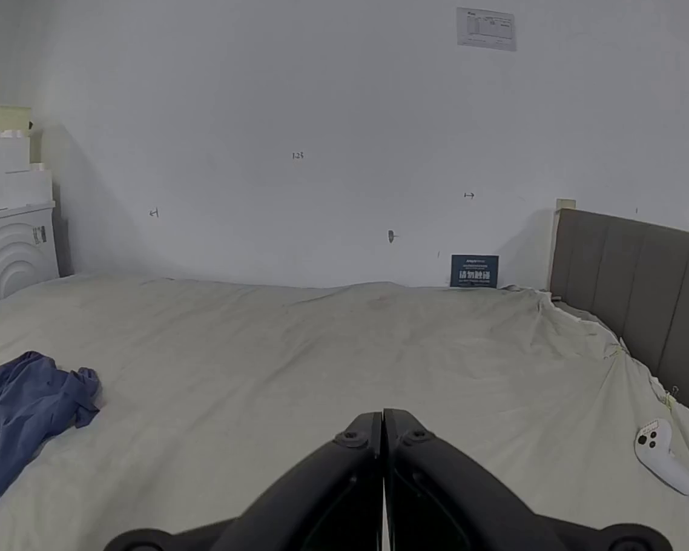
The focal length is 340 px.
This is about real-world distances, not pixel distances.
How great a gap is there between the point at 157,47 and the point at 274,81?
616 millimetres

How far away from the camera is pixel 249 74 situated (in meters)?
1.12

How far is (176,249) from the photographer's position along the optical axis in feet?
4.37

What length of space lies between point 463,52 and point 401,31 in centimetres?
23.3

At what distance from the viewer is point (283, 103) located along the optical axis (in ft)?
3.72

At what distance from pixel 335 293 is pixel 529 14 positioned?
126.4 cm

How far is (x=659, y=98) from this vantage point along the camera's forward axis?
878 mm

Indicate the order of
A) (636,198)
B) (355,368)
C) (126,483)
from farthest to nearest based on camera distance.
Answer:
(636,198) → (355,368) → (126,483)

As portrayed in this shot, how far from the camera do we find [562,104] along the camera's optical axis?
0.98m

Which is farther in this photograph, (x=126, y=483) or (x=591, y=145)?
(x=591, y=145)

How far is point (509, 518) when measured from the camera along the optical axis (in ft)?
0.17

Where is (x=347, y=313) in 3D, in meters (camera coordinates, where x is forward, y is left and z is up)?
(0.942, -0.008, -0.104)

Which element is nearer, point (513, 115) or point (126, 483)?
point (126, 483)

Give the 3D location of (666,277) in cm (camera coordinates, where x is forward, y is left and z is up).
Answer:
(45.9, -61.0, -0.9)

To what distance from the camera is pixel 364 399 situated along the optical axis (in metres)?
0.56

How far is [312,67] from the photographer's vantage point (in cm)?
108.6

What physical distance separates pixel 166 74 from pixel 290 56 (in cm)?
55.0

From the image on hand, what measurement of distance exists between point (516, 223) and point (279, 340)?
2.967 ft

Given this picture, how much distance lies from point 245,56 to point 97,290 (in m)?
1.03

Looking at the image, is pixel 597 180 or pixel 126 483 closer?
pixel 126 483

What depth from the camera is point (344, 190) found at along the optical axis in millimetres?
1183

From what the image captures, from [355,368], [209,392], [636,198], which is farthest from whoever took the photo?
[636,198]

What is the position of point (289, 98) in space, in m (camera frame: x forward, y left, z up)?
(1.126, 0.211, 0.630)
